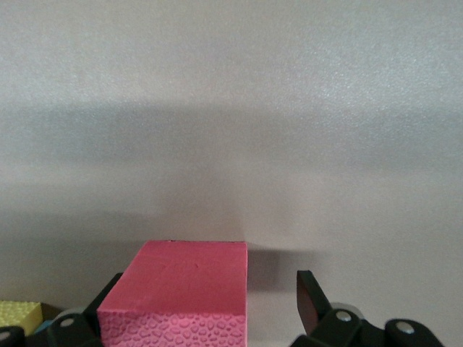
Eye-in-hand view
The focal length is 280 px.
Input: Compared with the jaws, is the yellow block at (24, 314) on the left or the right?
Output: Left for the yellow block at (24, 314).
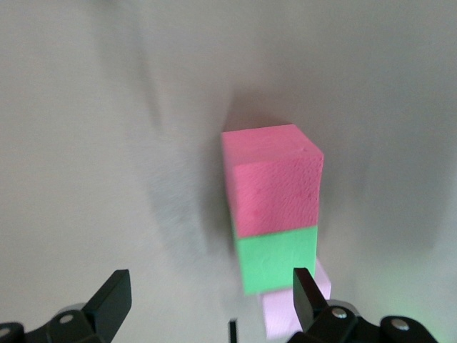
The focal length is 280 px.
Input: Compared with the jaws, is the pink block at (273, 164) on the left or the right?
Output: Right for the pink block at (273, 164).
